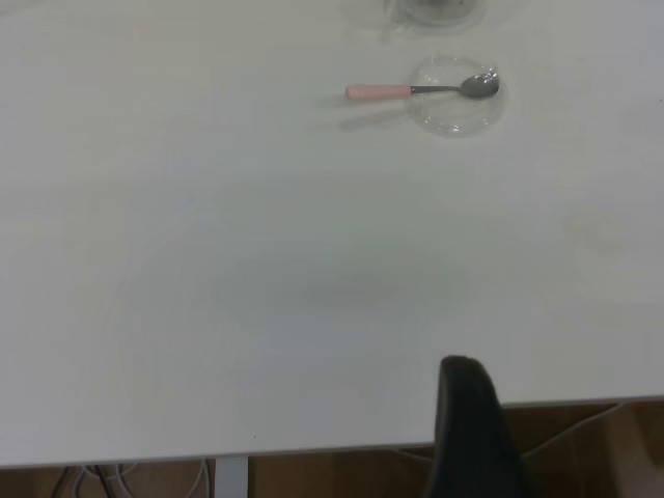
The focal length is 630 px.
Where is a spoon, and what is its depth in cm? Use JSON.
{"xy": [480, 85], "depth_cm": 57.1}
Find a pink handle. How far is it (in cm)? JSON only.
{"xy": [356, 92], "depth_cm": 56.7}
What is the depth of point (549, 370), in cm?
46.3
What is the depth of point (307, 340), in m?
0.476
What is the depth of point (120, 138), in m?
0.557
